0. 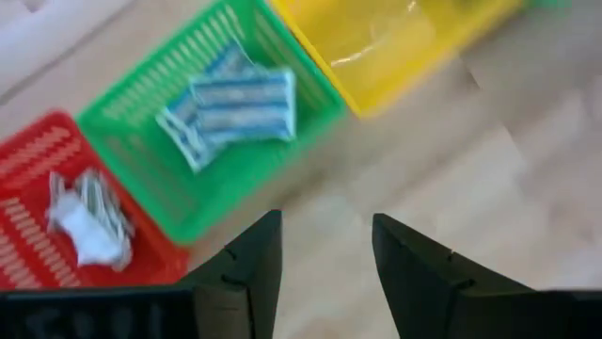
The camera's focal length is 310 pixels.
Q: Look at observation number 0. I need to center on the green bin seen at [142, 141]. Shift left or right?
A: Left
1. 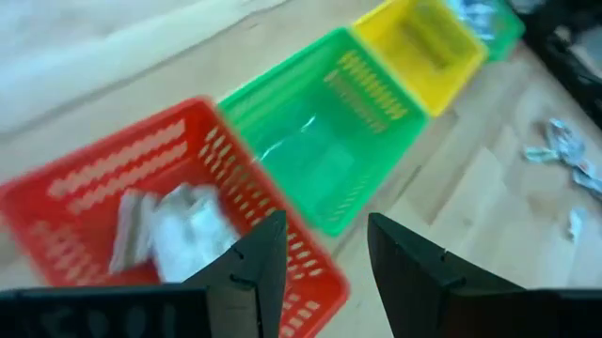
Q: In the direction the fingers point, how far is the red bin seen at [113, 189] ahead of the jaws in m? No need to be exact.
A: 0.08 metres
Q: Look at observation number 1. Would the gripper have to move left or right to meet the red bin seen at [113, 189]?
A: Left
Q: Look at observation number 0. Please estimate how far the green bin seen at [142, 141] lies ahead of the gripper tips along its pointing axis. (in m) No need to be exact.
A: 0.14 metres
